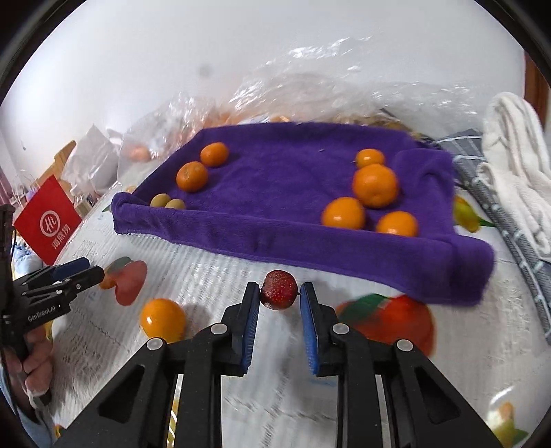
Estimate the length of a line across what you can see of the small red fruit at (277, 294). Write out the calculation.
Actual size: about 2.3 cm
Edge pixels: (273, 309), (286, 271)
Size in the image = sqrt((286 - 273)^2 + (309 - 271)^2) = 40 px
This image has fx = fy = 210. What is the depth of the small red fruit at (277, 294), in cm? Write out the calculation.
Distance from the camera = focal length * actual size / size in the image = 210 * 2.3 / 40 = 12.1 cm
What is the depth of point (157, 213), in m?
0.18
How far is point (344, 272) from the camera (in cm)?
15.0
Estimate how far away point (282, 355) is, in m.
0.12
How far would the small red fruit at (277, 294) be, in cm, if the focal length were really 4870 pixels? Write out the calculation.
Distance from the camera = focal length * actual size / size in the image = 4870 * 2.3 / 40 = 280.0 cm
